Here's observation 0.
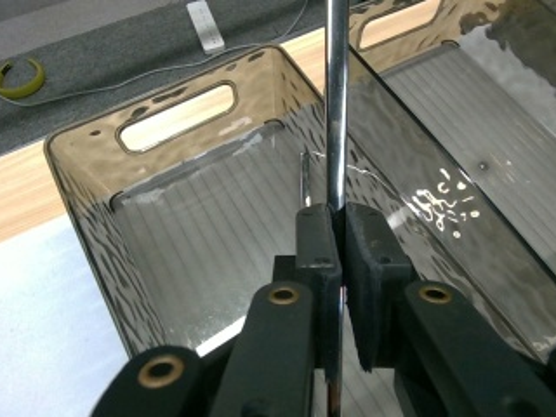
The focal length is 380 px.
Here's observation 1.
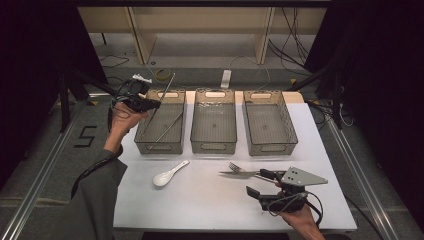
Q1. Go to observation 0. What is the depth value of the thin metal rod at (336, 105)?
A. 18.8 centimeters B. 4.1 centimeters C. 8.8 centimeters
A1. C

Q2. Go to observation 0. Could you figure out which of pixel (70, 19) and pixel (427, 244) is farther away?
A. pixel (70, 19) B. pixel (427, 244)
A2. A

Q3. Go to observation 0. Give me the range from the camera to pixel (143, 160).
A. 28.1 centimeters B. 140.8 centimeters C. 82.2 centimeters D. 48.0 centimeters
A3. A

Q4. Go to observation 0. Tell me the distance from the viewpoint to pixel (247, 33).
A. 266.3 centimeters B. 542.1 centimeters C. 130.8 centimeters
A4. C

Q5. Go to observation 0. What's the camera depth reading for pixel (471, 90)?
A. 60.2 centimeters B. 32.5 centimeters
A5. B

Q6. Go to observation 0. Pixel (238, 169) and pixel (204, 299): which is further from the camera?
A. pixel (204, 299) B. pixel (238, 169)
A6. B

